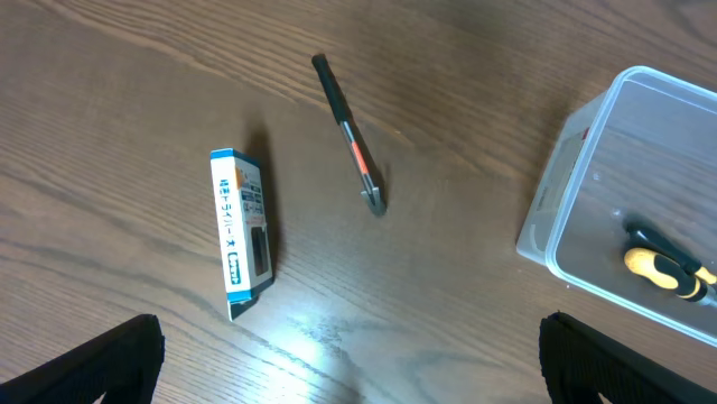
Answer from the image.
Q1. If the yellow-handled screwdriver at (648, 264) were pushed to the left in the image, would it end up nearer the photo's centre?
A1. yes

Q2. If the yellow-handled screwdriver at (648, 264) and the orange strip at (354, 146) swapped places, which one would move leftward in the picture, the yellow-handled screwdriver at (648, 264) or the orange strip at (354, 146)?
A2. the yellow-handled screwdriver

Q3. Treated as a south-up map, would the orange strip at (354, 146) lie to the north of the yellow-handled screwdriver at (648, 264)?
A3. no

